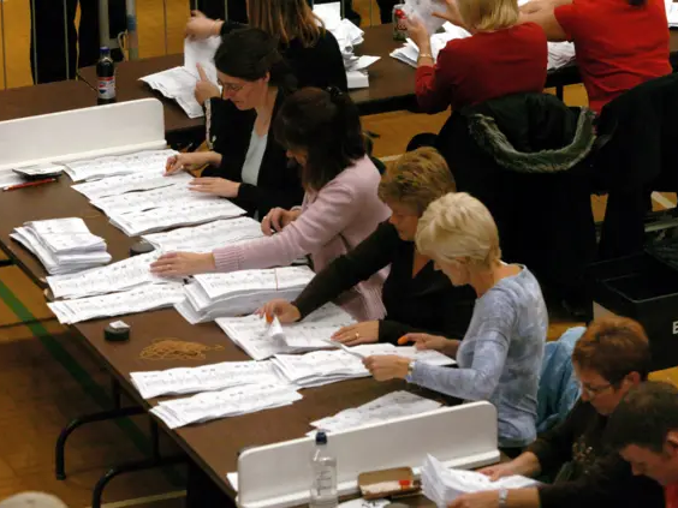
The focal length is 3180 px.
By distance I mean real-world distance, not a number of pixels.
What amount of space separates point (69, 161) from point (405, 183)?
3.36m

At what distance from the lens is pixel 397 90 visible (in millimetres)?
13454

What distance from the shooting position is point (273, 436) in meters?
8.37

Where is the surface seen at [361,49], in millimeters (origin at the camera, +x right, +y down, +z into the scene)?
(102, -933, 14524)

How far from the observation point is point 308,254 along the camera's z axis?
10812mm

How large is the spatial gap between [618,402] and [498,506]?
40cm

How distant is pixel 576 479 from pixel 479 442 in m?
0.49

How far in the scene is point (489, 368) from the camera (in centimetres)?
838

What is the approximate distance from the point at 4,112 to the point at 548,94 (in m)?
2.29

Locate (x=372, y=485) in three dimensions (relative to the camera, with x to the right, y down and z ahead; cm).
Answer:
(8, 57, 787)

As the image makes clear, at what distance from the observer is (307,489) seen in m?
7.87

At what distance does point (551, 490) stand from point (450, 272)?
111 centimetres

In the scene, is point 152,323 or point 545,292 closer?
point 152,323

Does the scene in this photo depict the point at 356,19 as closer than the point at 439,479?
No

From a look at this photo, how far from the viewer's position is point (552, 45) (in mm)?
14081

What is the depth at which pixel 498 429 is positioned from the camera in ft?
28.7

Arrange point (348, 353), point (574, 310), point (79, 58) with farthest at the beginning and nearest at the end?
point (79, 58) > point (574, 310) > point (348, 353)

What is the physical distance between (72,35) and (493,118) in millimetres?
5372

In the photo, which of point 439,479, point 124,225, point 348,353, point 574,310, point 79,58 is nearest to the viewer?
point 439,479

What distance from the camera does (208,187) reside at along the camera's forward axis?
1166cm

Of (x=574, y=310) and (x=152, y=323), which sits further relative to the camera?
(x=574, y=310)

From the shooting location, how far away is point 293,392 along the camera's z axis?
29.0 ft

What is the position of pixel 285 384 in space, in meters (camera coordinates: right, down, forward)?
(-0.15, 0.37, 8.92)
